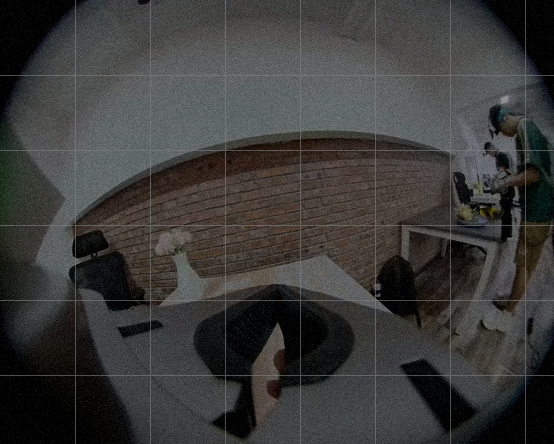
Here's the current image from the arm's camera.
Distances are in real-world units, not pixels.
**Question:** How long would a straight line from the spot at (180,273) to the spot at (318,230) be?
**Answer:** 0.796 m.

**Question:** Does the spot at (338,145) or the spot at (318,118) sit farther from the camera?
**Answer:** The spot at (338,145).

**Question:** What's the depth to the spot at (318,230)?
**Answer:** 0.847 m.

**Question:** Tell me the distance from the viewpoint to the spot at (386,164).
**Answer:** 0.860 m.

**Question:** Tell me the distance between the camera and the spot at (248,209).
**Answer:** 0.788 m.

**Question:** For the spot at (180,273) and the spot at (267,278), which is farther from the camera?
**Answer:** The spot at (267,278).

